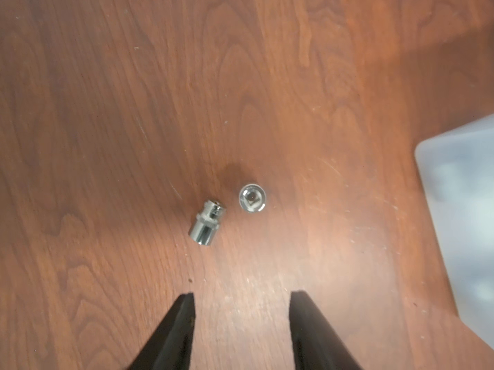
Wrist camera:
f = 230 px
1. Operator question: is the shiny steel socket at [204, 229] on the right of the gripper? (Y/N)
N.
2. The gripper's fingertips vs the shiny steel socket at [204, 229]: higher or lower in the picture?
In the picture, the gripper's fingertips appear lower than the shiny steel socket at [204, 229].
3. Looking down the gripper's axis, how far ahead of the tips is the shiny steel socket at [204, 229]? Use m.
0.052 m or so.
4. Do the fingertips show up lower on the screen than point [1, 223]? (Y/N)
Y.
